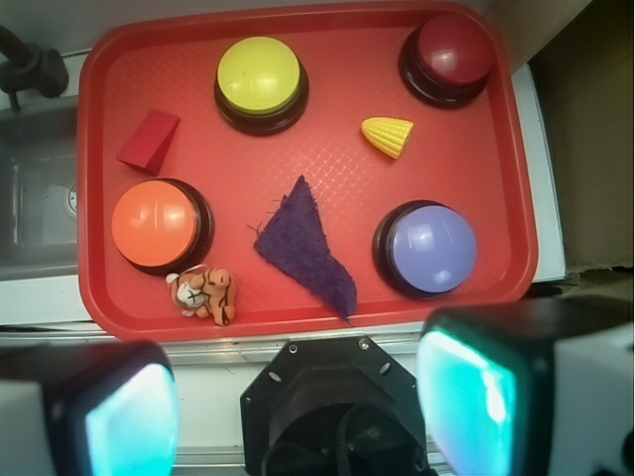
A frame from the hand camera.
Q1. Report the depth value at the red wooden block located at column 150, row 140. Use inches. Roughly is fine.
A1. roughly 12 in

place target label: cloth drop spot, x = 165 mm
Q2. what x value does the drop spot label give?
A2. 165 mm

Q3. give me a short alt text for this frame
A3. Wrist-cam view of a tray with buttons and toys

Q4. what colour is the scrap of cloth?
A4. The cloth is dark purple.

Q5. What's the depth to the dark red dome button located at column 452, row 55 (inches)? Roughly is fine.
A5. roughly 11 in

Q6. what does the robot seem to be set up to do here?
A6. It looks set up to press buttons or pick up small items on a tray.

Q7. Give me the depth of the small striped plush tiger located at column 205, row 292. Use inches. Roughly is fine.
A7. roughly 11 in

